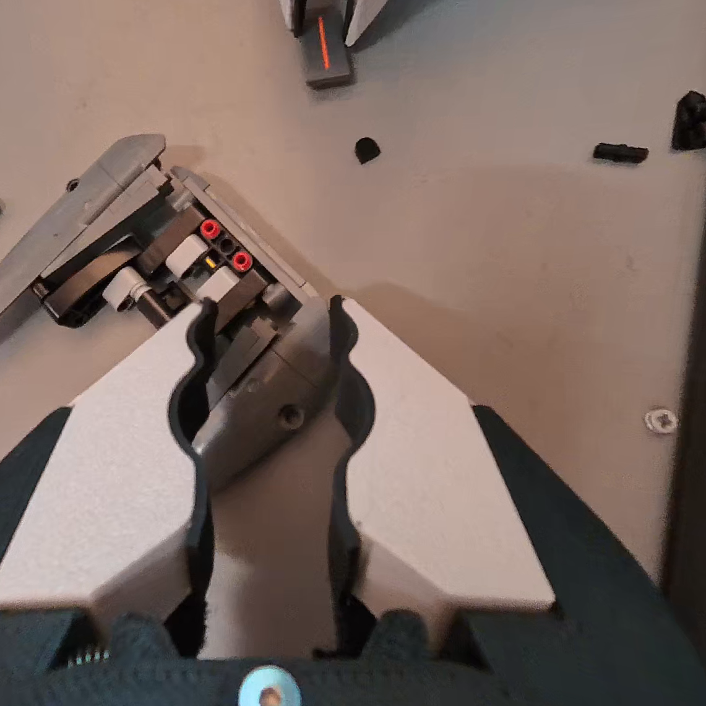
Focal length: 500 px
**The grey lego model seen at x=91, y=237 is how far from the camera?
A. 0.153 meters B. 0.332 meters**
A. 0.153 meters

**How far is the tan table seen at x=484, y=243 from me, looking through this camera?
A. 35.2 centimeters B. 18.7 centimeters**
B. 18.7 centimeters

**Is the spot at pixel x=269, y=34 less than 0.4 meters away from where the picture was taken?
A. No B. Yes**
B. Yes

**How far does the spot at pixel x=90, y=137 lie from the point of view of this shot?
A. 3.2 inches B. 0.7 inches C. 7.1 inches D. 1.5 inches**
C. 7.1 inches

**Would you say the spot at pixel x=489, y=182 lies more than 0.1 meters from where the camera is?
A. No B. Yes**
B. Yes

